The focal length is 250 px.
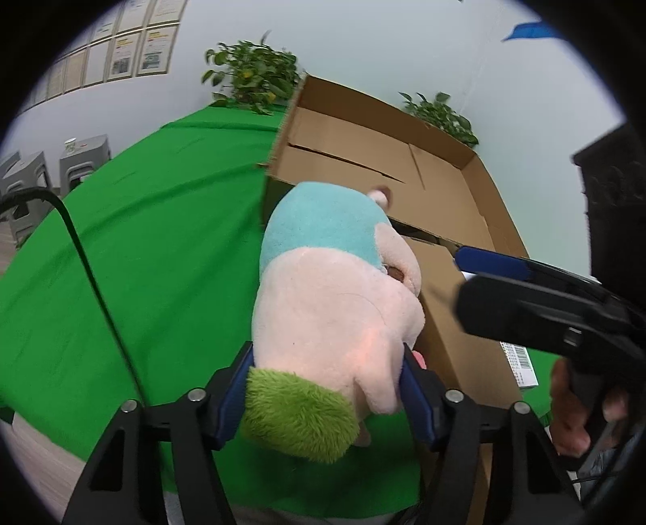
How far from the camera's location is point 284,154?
326 mm

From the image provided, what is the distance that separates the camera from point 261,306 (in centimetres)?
11.1

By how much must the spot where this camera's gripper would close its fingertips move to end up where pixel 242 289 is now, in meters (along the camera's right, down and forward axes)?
(-0.069, -0.026, 0.069)

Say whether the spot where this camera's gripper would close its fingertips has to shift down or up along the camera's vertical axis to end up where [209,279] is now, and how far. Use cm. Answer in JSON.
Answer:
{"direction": "up", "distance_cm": 3.4}

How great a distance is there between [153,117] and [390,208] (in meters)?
1.460

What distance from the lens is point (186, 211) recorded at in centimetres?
24.2

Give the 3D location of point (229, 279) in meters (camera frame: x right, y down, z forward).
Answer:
(-0.082, 0.001, 0.202)

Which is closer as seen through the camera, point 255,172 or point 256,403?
point 256,403

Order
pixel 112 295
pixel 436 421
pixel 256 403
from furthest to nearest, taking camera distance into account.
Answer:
pixel 112 295, pixel 256 403, pixel 436 421

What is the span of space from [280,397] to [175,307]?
13.0 cm

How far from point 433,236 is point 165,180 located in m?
0.355

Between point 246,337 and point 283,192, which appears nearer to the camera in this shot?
point 246,337

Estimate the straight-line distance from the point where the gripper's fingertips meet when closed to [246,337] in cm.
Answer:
7.2

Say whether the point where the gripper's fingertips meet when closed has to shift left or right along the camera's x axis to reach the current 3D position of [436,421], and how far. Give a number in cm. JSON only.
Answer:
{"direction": "right", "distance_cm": 3.5}

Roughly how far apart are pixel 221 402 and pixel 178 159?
0.405m

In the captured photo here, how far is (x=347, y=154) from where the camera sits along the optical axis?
0.375 m

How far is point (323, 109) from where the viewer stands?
42.0cm

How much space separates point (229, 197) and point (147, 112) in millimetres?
1358

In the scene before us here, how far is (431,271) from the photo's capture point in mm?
204

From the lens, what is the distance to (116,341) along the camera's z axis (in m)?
0.128

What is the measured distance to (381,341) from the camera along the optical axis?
3.86 inches

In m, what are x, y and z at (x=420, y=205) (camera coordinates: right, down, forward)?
(0.159, -0.122, 0.382)

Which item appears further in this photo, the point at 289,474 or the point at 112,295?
the point at 112,295

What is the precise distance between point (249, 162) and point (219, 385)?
1.257 ft

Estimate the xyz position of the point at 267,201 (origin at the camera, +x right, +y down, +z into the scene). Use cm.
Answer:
(-5.7, -7.7, 23.5)

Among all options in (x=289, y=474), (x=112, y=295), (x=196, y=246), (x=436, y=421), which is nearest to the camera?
(x=436, y=421)

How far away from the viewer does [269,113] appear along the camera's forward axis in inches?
29.15
